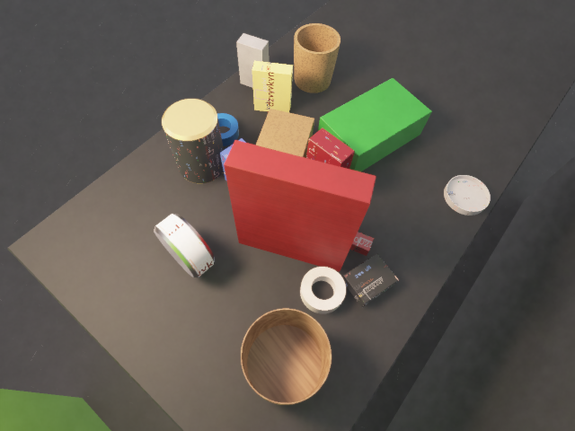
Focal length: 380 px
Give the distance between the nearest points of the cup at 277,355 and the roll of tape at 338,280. 0.027 metres
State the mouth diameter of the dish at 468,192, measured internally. 0.064 metres
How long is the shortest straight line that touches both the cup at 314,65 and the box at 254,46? 0.042 metres
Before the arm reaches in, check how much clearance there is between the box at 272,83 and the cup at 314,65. 0.038 metres
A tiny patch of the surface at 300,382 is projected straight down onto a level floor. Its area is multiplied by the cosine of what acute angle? 0°
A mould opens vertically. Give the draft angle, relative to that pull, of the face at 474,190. 90°
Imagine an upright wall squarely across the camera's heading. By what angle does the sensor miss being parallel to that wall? 62°
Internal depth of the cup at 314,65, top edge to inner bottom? 0.083 metres
